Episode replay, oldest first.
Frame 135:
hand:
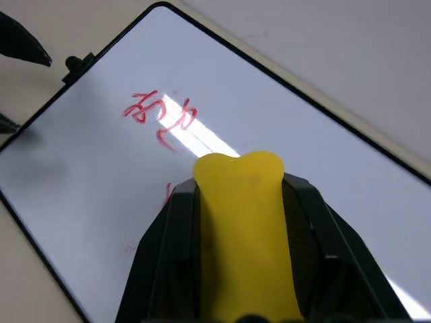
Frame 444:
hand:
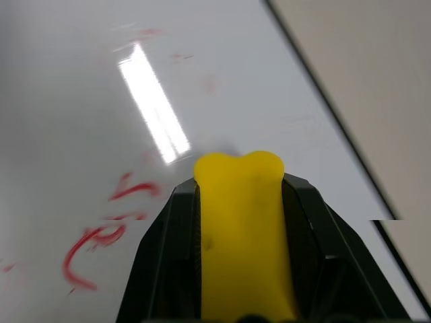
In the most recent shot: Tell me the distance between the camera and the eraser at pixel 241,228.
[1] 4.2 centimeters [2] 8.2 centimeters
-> 2
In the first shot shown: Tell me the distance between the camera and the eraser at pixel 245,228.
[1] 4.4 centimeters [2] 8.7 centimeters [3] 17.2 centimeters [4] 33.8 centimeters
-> 2
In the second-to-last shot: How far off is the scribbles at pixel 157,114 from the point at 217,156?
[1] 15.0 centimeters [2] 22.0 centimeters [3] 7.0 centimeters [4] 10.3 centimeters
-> 4
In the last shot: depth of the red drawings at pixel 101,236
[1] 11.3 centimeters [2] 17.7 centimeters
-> 1
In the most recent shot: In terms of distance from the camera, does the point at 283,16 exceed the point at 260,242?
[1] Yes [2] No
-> 1
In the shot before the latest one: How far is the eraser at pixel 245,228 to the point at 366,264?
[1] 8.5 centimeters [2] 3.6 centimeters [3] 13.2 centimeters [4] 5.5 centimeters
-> 2
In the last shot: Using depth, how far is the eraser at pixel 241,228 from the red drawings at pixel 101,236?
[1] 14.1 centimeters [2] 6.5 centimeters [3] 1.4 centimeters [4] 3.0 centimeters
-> 2
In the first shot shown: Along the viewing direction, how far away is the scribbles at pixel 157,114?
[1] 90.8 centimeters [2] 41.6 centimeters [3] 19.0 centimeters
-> 3
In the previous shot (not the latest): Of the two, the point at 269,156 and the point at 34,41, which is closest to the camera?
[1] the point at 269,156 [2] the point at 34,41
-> 1
